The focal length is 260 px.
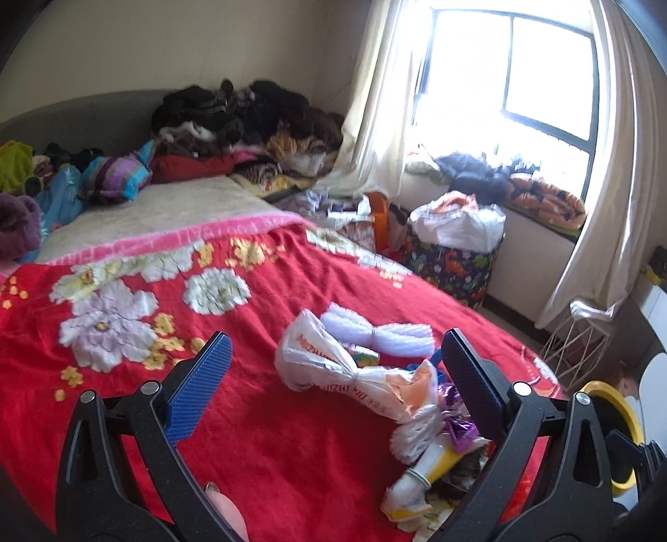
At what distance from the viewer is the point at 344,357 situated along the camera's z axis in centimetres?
24.6

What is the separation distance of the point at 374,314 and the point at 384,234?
1343mm

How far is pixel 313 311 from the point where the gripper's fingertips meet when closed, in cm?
25.2

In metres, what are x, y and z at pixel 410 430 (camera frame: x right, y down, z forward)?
(0.068, 0.143, 0.182)

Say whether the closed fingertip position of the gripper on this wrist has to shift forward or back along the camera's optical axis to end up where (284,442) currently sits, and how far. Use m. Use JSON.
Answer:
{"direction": "forward", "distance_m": 0.059}

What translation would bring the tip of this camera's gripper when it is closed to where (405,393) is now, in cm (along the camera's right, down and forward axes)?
(6.7, 8.3, 7.7)

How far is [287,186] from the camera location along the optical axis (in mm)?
1610

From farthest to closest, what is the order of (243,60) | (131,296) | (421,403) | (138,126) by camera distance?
(243,60) → (138,126) → (131,296) → (421,403)

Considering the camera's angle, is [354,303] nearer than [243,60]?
Yes

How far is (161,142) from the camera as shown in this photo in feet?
3.38

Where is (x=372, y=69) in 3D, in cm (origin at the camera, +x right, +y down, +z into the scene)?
(27.8, -137.0, 139.7)

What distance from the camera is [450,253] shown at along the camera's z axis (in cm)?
111.6

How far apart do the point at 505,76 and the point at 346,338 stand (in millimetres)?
2565

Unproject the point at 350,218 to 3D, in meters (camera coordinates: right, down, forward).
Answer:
(0.095, -0.252, 1.370)

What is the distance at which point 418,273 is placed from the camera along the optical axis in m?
1.29

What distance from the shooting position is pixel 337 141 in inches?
66.48

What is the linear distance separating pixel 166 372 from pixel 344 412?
0.20 meters

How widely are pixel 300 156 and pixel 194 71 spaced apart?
4.114ft

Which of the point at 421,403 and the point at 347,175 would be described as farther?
the point at 347,175

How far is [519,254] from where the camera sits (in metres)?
1.22

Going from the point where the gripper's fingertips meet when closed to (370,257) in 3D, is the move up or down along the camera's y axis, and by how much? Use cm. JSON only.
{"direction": "up", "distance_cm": 5.3}

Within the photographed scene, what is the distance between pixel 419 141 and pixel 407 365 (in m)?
2.01

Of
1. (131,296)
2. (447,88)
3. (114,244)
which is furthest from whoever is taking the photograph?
(447,88)

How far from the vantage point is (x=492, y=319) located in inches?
52.02

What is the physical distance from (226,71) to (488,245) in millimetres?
2297

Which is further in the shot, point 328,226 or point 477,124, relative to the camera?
point 477,124

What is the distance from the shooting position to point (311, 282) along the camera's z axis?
45.6 centimetres
